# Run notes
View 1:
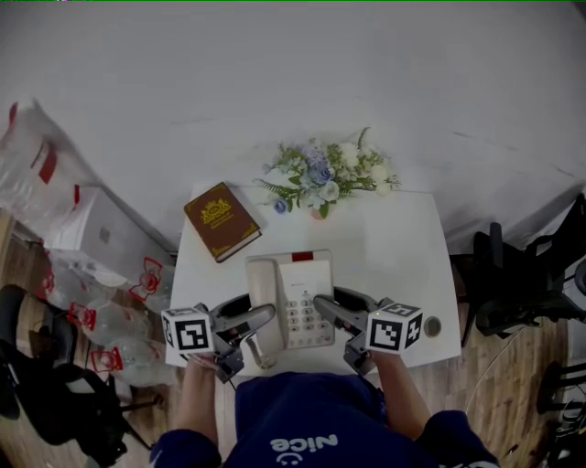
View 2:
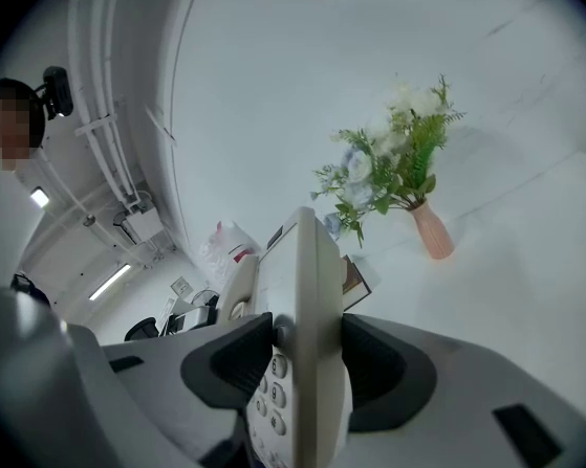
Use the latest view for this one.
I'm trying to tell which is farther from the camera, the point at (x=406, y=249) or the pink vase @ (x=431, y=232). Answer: the point at (x=406, y=249)
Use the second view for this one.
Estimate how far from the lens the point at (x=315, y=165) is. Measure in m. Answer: 0.470 m
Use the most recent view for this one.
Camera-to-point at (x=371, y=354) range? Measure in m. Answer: 0.064 m
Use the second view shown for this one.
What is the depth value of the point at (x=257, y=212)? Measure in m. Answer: 0.799 m
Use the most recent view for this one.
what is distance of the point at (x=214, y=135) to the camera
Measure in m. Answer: 0.670 m
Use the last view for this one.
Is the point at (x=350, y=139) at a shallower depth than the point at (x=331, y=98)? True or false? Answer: true
